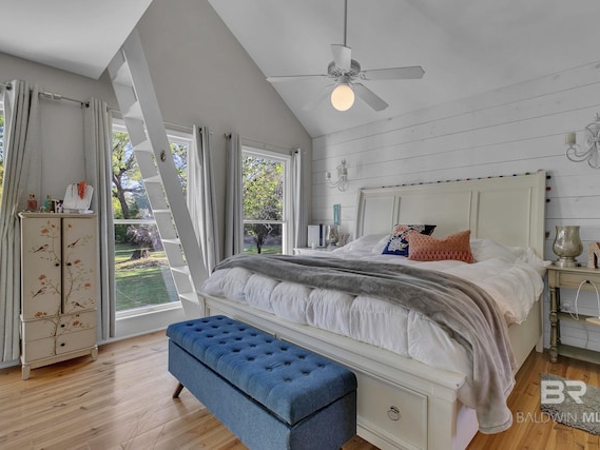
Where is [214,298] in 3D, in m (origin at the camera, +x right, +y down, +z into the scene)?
(-0.69, 0.60, 2.70)

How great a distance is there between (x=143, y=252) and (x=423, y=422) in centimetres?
326

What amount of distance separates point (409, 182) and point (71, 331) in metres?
3.76

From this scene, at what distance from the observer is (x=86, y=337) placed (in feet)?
9.41

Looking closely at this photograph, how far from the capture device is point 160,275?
12.6 ft

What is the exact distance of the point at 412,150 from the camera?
13.2 feet

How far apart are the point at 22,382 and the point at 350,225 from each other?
3.75m

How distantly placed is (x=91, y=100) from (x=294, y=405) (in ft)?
10.6

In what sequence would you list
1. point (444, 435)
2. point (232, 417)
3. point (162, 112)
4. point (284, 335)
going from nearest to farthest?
point (444, 435) < point (232, 417) < point (284, 335) < point (162, 112)

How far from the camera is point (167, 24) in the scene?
3655mm

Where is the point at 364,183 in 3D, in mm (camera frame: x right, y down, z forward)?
(890, -567, 4524)

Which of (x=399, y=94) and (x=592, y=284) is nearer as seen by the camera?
(x=592, y=284)

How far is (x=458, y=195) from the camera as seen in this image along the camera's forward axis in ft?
11.6

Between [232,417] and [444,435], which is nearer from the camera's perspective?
[444,435]

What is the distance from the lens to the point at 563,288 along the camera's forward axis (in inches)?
109

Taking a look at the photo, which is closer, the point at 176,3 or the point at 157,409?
the point at 157,409

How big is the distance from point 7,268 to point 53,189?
75cm

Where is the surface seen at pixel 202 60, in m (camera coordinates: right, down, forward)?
(-1.15, -1.96, 3.96)

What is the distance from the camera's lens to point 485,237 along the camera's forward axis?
329 centimetres

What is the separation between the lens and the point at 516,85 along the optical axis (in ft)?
10.4

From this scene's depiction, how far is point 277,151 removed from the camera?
186 inches

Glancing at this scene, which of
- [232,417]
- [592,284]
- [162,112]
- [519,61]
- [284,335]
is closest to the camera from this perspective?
[232,417]

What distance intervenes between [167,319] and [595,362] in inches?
159
